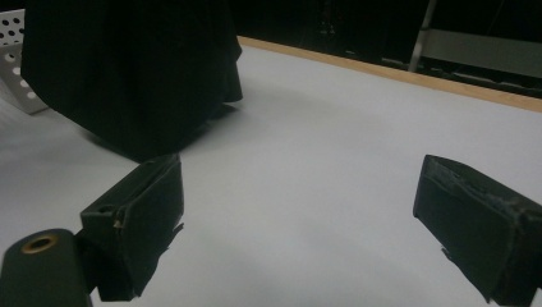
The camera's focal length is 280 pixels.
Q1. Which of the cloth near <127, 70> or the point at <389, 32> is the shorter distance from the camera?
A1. The cloth near <127, 70>.

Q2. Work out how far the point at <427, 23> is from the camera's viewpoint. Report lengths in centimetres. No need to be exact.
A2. 145 centimetres.

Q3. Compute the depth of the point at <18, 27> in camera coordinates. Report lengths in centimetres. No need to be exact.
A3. 46 centimetres.

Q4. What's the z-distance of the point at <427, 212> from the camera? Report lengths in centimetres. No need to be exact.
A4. 8 centimetres.

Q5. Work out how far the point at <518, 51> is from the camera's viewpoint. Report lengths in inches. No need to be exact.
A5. 52 inches.

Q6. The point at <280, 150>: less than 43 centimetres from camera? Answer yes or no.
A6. Yes.

